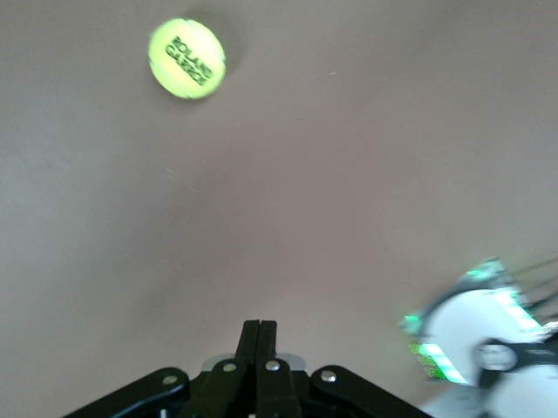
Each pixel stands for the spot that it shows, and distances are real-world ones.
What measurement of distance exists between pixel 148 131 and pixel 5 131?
140mm

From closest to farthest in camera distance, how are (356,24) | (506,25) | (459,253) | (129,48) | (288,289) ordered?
(129,48), (356,24), (506,25), (288,289), (459,253)

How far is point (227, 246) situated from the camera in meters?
0.458

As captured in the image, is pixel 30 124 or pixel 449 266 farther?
pixel 449 266

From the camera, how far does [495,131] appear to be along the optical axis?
1.489ft

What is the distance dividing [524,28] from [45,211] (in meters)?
0.602

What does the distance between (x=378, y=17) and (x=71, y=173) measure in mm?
379

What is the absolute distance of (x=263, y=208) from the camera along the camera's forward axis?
0.442 metres

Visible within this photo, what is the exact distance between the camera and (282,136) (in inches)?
15.85

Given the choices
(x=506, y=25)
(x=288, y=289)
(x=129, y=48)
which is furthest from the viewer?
(x=288, y=289)

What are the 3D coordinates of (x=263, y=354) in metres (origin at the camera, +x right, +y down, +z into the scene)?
(-0.007, 0.054, 0.129)

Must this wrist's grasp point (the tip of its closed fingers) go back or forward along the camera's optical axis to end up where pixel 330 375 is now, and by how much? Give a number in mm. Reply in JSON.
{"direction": "back", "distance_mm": 56}

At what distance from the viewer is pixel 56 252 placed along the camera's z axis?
0.416 meters

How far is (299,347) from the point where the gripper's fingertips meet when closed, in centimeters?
44.7

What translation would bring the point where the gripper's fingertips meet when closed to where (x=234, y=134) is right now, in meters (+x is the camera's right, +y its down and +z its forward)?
(-0.045, -0.153, 0.227)

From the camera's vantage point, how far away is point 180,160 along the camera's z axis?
1.289 ft

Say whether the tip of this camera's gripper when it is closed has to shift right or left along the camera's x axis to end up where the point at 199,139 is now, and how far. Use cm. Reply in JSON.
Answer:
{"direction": "left", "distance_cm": 8.4}

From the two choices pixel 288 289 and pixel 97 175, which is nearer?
pixel 97 175

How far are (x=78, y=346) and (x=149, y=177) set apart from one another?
0.953 feet

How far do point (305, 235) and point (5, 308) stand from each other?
40.6 centimetres

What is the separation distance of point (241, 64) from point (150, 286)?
1.026ft

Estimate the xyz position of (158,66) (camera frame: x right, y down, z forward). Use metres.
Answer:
(-0.111, -0.131, 0.302)

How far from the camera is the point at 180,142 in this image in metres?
0.383

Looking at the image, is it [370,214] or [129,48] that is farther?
[370,214]

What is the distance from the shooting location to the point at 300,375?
0.120 m

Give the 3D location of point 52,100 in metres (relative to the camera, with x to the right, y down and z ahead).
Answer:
(-0.233, -0.114, 0.340)

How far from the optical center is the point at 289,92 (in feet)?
1.251
